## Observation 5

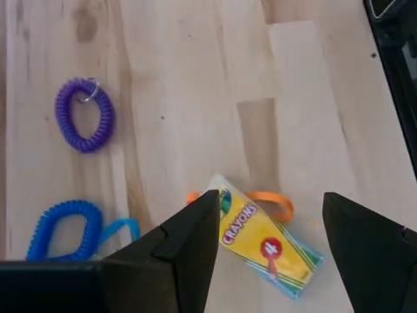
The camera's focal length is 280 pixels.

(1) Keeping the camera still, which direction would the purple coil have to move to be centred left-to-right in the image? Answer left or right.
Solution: right
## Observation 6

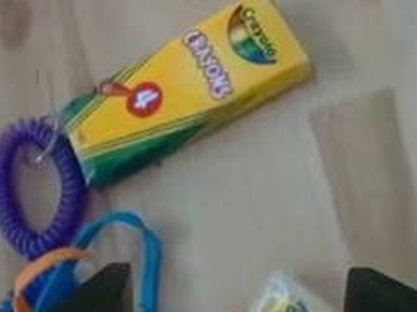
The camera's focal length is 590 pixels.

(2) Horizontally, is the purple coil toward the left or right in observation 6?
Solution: left
